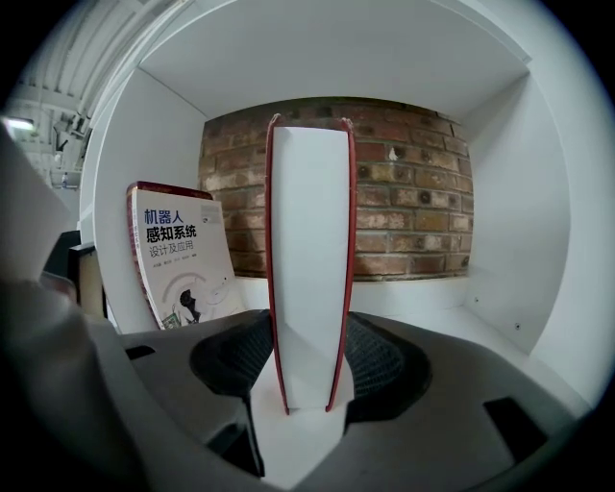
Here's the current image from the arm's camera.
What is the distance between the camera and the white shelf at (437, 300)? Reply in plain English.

279 millimeters.

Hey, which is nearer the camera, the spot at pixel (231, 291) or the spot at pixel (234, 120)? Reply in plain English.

The spot at pixel (231, 291) is closer.

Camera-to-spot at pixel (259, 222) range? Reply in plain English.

Its depth is about 377 millimeters.

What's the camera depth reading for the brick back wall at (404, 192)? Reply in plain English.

The camera is 322 millimeters from the brick back wall at (404, 192).

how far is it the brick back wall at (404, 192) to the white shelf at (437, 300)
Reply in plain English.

Estimated: 286 millimeters.

